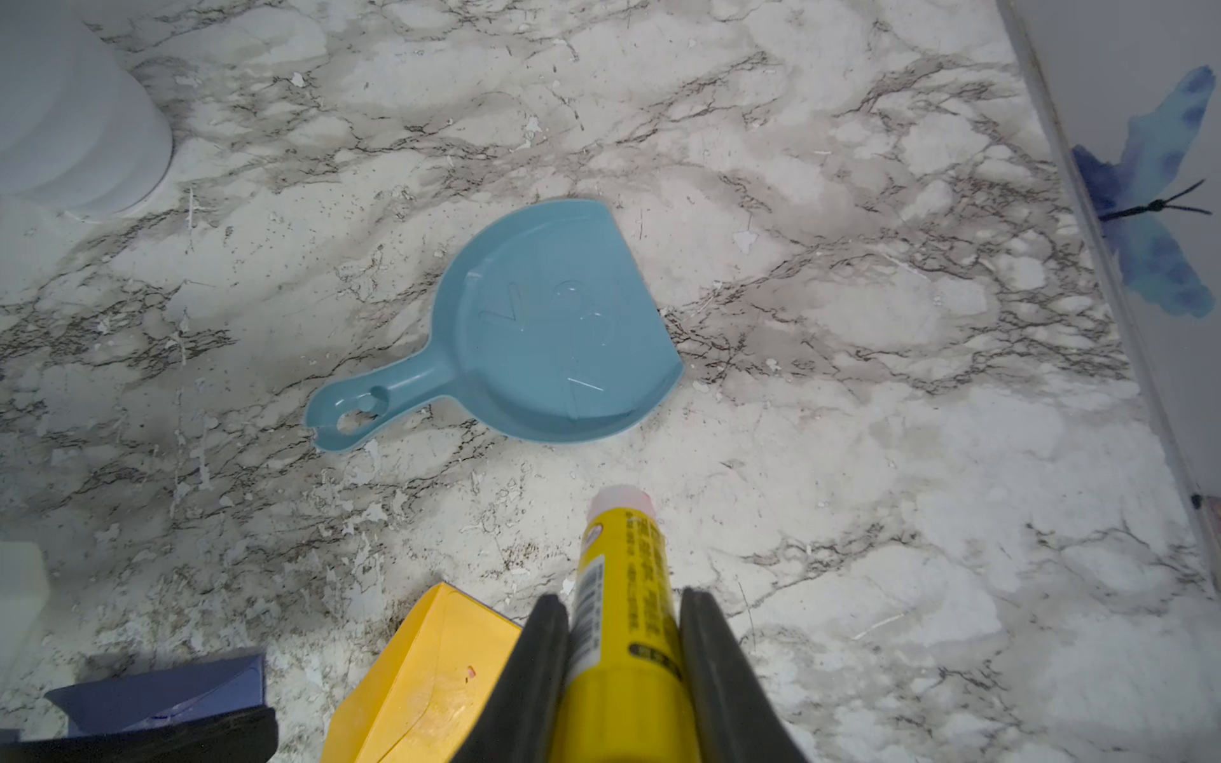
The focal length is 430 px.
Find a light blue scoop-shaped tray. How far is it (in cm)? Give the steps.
Position in the image: (553, 353)
Edge pixels: (315, 439), (644, 285)
Span in pixels = sqrt((644 - 315)**2 + (439 - 285)**2) = 363 px
True span ~ 20.5 cm
Depth = focal length * true span / span in pixels = 430 * 20.5 / 363 = 24.3 cm
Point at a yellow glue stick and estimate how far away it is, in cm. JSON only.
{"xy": [625, 719], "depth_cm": 5.8}
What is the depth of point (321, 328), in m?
0.278
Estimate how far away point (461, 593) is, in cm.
23.6
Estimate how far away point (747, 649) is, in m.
0.235
